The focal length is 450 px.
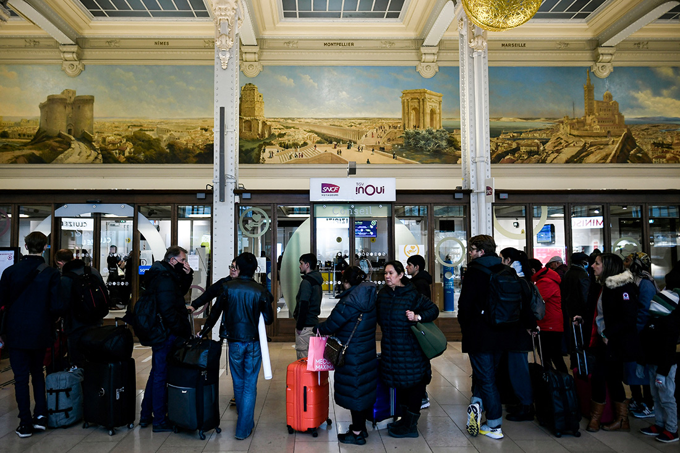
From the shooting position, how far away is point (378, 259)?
376 inches

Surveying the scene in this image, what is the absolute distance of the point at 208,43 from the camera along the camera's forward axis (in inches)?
491

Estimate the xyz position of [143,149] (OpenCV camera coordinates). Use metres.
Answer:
(-5.36, -2.09, 12.32)

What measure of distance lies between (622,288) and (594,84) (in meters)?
10.6

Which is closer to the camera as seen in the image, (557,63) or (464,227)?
(464,227)

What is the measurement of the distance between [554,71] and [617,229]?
542 centimetres

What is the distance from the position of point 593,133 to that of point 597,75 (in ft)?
5.45

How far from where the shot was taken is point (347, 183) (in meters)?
8.95

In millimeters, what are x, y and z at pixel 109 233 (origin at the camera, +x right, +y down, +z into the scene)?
(-4823, 142, 9445)

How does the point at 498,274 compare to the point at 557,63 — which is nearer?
the point at 498,274

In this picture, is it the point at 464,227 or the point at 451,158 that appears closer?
the point at 464,227

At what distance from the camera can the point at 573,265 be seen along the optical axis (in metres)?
6.12

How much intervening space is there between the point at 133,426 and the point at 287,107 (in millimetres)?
9491

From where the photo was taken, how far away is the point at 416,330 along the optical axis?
4234mm

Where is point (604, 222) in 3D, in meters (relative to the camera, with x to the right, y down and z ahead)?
(5.61, -0.09, 9.55)

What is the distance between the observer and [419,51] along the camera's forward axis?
12656 mm

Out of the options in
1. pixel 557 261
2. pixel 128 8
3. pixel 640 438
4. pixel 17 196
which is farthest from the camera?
pixel 128 8

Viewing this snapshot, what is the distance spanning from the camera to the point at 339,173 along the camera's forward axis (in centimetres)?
1259

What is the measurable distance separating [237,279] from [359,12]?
9.81m

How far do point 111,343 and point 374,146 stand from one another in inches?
368

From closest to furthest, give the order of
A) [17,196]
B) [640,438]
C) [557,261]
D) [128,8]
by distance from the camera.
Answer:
[640,438], [557,261], [17,196], [128,8]

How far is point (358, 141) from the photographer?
41.2 feet

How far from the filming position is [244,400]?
4.48m
